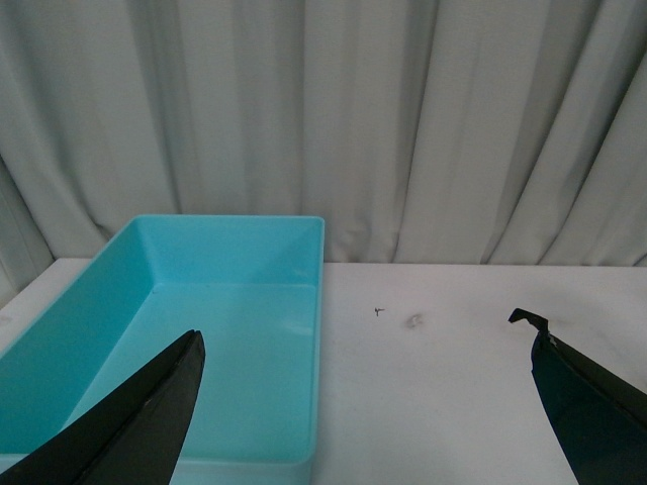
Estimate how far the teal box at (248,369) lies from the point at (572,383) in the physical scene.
0.377 meters.
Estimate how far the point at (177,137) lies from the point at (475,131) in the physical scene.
0.358 meters.
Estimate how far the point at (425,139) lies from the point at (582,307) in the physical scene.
0.308 meters.
